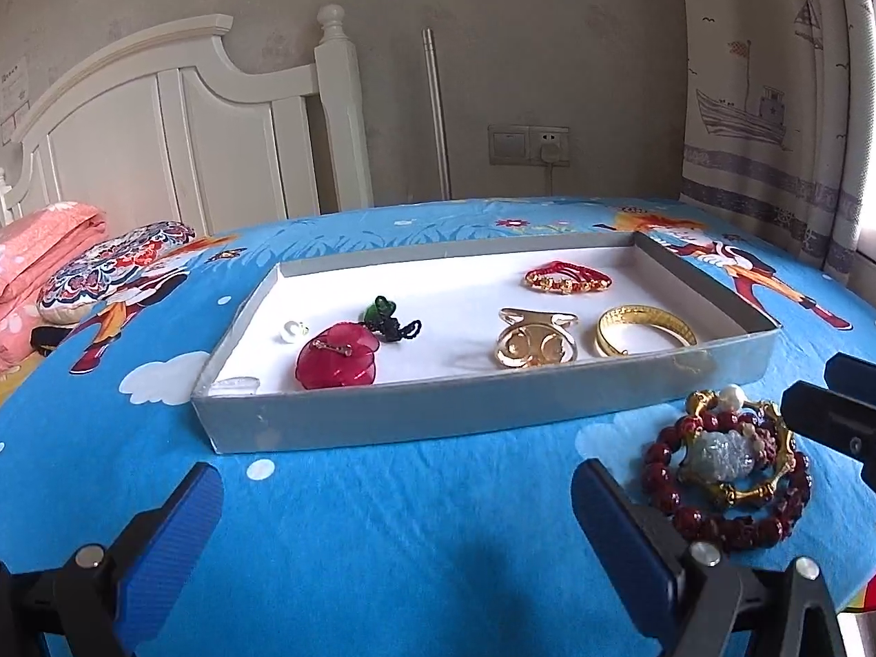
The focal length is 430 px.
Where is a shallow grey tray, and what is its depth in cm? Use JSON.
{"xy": [469, 408], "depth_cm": 16.9}
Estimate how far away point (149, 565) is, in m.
0.068
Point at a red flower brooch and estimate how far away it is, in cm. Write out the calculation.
Position in the image: (335, 356)
Endpoints: (297, 357), (376, 352)
Span in the image = sqrt((376 - 297)^2 + (357 - 352)^2) = 79 px
Actual span ≈ 4.0 cm
Distance = focal length * actual span / span in the image = 430 * 4.0 / 79 = 21.8 cm
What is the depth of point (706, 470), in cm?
12.2
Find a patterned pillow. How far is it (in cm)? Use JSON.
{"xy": [114, 267], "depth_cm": 62.9}
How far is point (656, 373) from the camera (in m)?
0.164
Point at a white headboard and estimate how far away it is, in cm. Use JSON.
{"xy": [193, 129], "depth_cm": 86.8}
